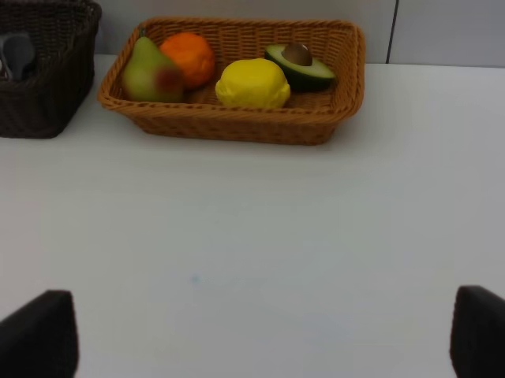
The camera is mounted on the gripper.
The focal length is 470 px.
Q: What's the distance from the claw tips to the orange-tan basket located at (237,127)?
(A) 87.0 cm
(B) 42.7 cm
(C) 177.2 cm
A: B
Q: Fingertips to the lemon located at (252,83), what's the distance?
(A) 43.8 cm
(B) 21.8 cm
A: A
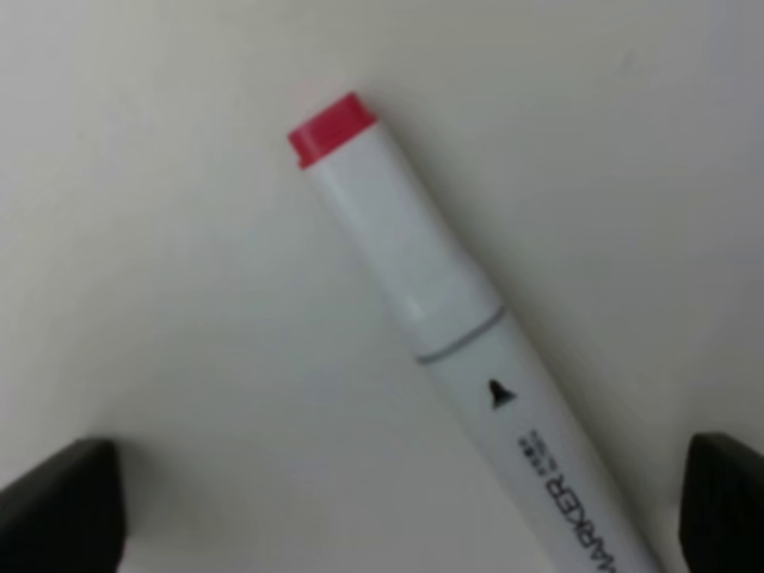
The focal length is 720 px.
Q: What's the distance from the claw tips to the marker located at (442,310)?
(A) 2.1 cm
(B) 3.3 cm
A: B
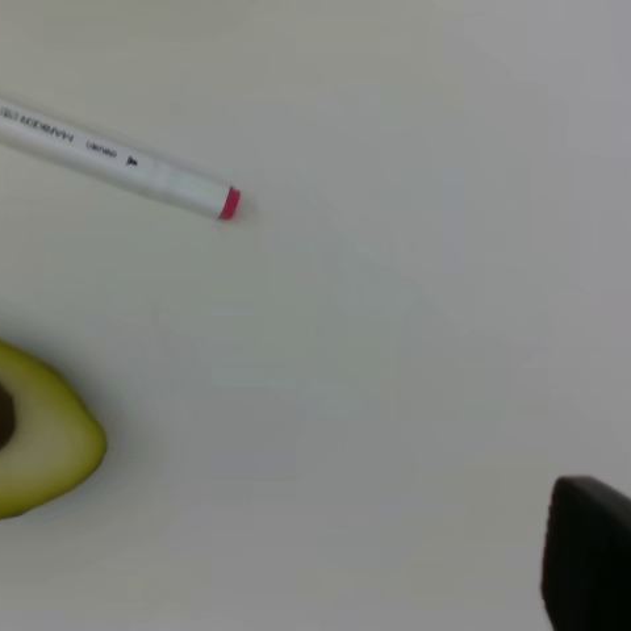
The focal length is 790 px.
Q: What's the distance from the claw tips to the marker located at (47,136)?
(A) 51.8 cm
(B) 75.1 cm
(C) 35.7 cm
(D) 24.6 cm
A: D
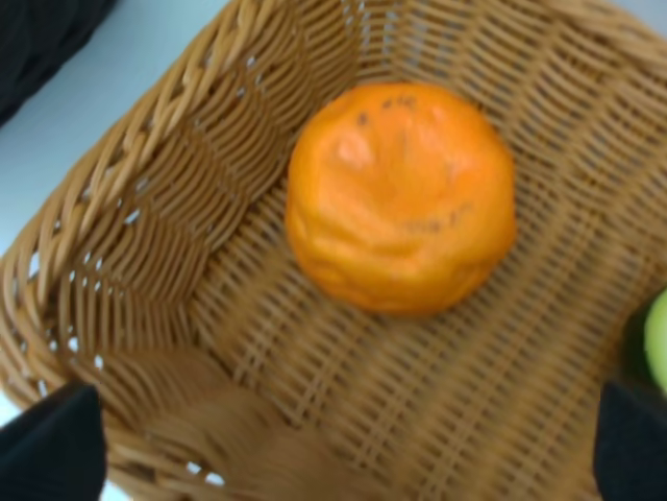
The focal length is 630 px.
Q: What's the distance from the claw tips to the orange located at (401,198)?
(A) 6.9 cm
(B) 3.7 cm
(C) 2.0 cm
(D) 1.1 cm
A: A
